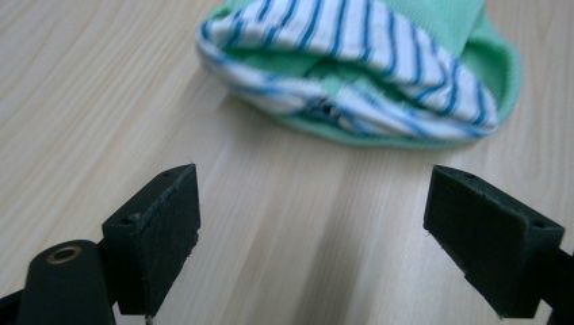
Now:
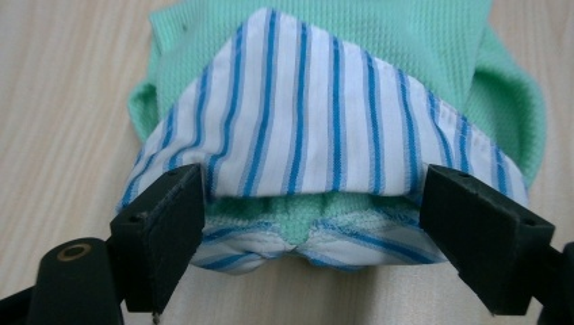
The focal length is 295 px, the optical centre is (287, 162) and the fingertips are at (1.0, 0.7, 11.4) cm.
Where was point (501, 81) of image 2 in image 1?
[490, 49]
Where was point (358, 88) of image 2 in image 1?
[382, 22]
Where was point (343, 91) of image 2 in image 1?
[371, 21]
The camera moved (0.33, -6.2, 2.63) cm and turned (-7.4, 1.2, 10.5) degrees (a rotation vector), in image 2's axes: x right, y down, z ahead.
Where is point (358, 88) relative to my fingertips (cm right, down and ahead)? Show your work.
Match in image 1: (382, 22)
Lens distortion: small
Corrected for the turn = (382, 22) rotated by (7.4, -1.2, -10.5) degrees = (350, -43)
Parallax in y = -43 - 88 = -131 px
Pixels from centre = -43 - 162 = -205 px
Depth = (focal length * move down - pixels from centre * move ahead) / parallax = (295 * (-6.2) - (-205) * 2.63) / (-131) = (-1829 - (-539.15)) / (-131) = -1289.85 / (-131) = 9.8 cm
Right of the camera = (x - centre x) * depth / focal length = (358 - 287) * 9.8 / 295 = 2.4 cm
Down from the camera = (y - centre y) * depth / focal length = (88 - 162) * 9.8 / 295 = -2.5 cm
From the fingertips = (right, down, depth) - fingertips = (2.4, -2.5, 9.8) - (1.0, 0.7, 11.4) = (1.4, -3.2, -1.6) cm
Between the fingers? no
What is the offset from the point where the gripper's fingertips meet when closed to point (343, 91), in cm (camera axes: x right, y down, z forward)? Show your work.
Match in image 1: (371, 21)
Lens distortion: small
Corrected for the turn = (371, 21) rotated by (7.4, -1.2, -10.5) degrees = (338, -42)
Parallax in y = -42 - 91 = -133 px
Pixels from centre = -42 - 162 = -204 px
Depth = (focal length * move down - pixels from centre * move ahead) / parallax = (295 * (-6.2) - (-204) * 2.63) / (-133) = (-1829 - (-536.52)) / (-133) = -1292.48 / (-133) = 9.7 cm
Right of the camera = (x - centre x) * depth / focal length = (343 - 287) * 9.7 / 295 = 1.8 cm
Down from the camera = (y - centre y) * depth / focal length = (91 - 162) * 9.7 / 295 = -2.3 cm
From the fingertips = (right, down, depth) - fingertips = (1.8, -2.3, 9.7) - (1.0, 0.7, 11.4) = (0.8, -3.0, -1.7) cm
Between the fingers? no
